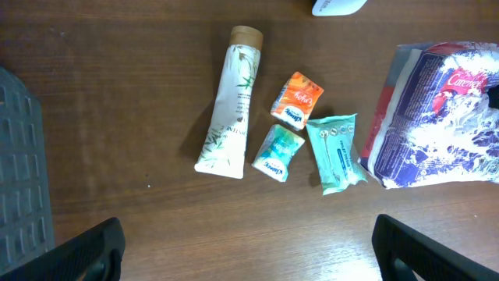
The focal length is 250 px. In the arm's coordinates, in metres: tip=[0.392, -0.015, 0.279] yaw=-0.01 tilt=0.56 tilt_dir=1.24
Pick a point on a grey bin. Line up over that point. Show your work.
Grey bin: at (26, 230)
Spot straight below the gripper: (211, 177)
Offset right in the image ≈ -0.195 m
Offset up in the image ≈ -0.050 m
Image right, in the arm's axes = (cos(yaw), sin(yaw)) = (cos(-0.01), sin(-0.01)) = (1.000, -0.010)
Image up, in the arm's axes = (-sin(yaw), cos(yaw)) = (0.010, 1.000)
Move = offset right × image right + offset up × image up = -0.195 × (1.000, -0.010) + (-0.050) × (0.010, 1.000) = (-0.196, -0.048) m
New position = tip + move = (0.392, -0.015) + (-0.196, -0.048) = (0.196, -0.063) m
Distance to move = √((-0.196)² + (-0.048)²) = 0.202 m
Already lined up (within 0.02 m)? 0.202 ≥ 0.02, so no
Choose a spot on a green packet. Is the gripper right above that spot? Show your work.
Green packet: at (331, 129)
Spot straight below the gripper: (211, 177)
Offset right in the image ≈ 0.178 m
Offset up in the image ≈ 0.074 m
Image right, in the arm's axes = (cos(yaw), sin(yaw)) = (cos(-0.01), sin(-0.01)) = (1.000, -0.010)
Image up, in the arm's axes = (-sin(yaw), cos(yaw)) = (0.010, 1.000)
Move = offset right × image right + offset up × image up = 0.178 × (1.000, -0.010) + 0.074 × (0.010, 1.000) = (0.179, 0.072) m
New position = tip + move = (0.392, -0.015) + (0.179, 0.072) = (0.571, 0.057) m
Distance to move = √(0.179² + 0.072²) = 0.193 m
Lined up (within 0.02 m)? 0.193 ≥ 0.02, so no
